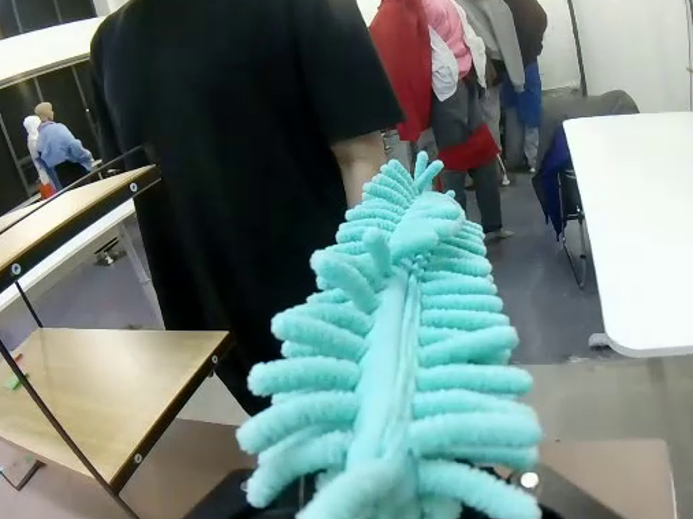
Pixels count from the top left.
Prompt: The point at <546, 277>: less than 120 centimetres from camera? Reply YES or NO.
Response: NO.

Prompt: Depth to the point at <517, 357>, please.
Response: About 181.8 centimetres.

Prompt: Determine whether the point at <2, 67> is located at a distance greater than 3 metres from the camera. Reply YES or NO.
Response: YES.

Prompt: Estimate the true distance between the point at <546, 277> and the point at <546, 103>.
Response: About 87.7 centimetres.

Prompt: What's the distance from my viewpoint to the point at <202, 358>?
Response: About 44.5 centimetres.

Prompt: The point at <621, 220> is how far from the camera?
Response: About 79.0 centimetres.

